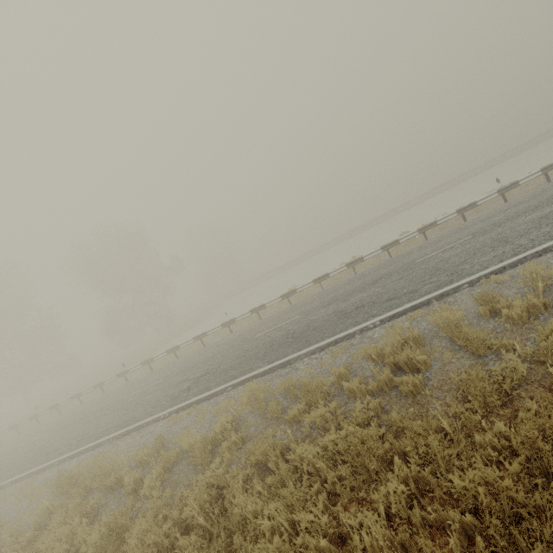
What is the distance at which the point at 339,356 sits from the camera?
24.0 ft

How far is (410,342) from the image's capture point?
5711 mm

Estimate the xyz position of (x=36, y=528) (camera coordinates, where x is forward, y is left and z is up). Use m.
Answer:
(6.19, 5.37, -5.64)

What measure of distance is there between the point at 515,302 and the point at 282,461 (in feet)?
17.0

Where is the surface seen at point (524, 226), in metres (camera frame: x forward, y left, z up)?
(8.85, -7.95, 1.59)

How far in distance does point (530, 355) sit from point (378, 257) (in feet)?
43.0

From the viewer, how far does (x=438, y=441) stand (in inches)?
131

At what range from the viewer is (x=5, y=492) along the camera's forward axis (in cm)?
1009

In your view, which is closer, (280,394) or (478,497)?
(478,497)

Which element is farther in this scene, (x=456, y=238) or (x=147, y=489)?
(x=456, y=238)

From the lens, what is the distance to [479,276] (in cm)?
739

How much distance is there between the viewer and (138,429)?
932cm

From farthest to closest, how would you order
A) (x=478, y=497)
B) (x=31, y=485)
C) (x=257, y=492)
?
1. (x=31, y=485)
2. (x=257, y=492)
3. (x=478, y=497)

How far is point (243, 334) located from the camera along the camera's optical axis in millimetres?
14062

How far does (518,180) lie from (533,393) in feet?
45.5

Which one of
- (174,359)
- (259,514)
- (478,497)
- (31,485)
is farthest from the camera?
(174,359)

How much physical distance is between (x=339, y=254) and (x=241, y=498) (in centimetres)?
3356

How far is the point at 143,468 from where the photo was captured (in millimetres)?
6816

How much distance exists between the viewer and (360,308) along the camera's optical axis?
9242 mm

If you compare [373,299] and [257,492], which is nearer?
[257,492]
